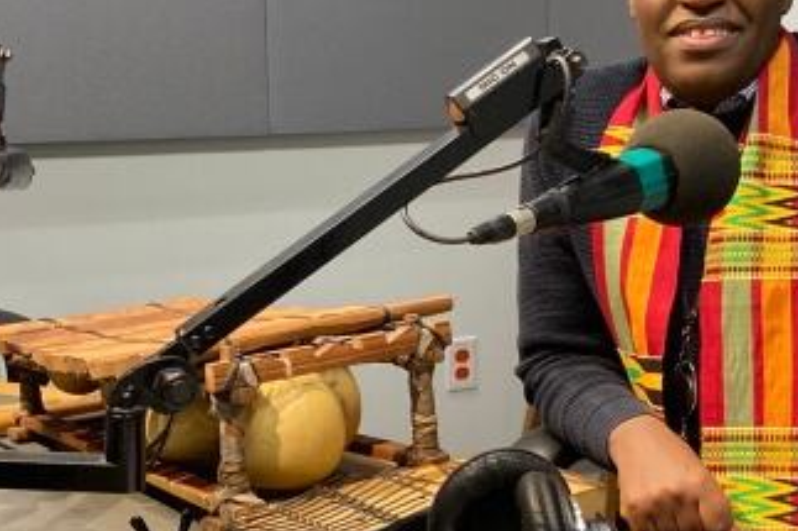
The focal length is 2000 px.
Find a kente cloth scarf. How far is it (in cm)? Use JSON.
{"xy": [739, 381], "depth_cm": 192.1}
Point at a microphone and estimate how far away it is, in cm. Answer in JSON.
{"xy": [638, 181], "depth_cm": 124.0}
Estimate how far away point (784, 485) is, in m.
1.893
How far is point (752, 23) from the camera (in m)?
1.973
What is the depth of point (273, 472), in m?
1.679
